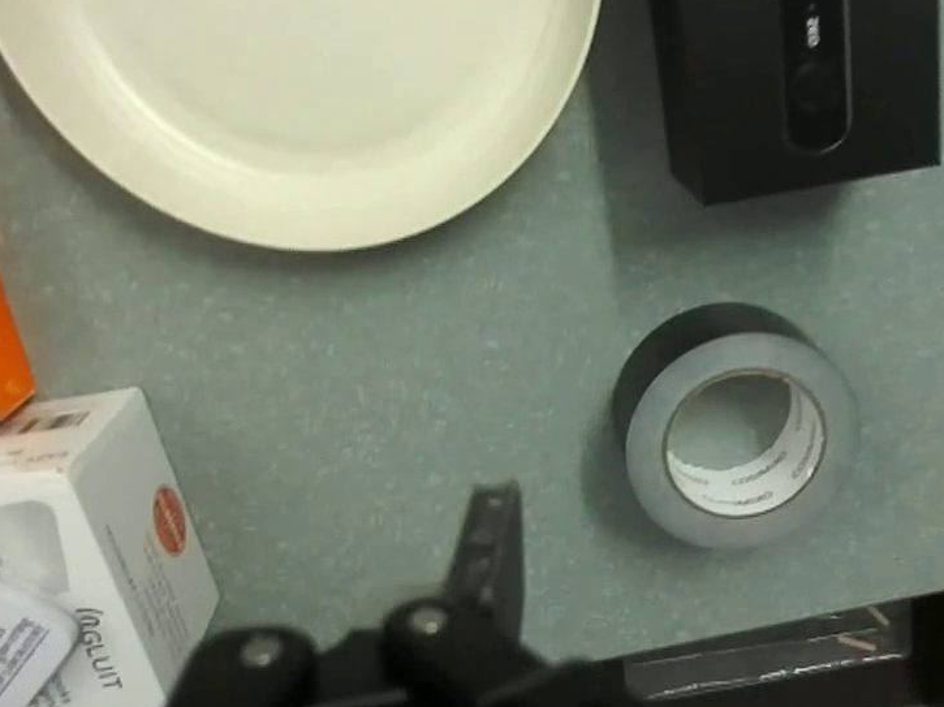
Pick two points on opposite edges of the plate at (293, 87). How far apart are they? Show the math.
Actual size ≈ 22.8 cm
Opposite edges: (24, 91), (572, 91)
Size in the image = 572 - 24 = 548 px
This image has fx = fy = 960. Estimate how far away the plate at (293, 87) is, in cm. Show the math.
Depth = focal length × actual size / size in the image = 960 × 22.8 / 548 = 39.9 cm
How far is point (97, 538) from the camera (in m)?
0.411
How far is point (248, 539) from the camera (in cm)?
51.7
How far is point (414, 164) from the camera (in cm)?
43.9
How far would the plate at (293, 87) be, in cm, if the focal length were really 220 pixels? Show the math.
Depth = focal length × actual size / size in the image = 220 × 22.8 / 548 = 9.2 cm
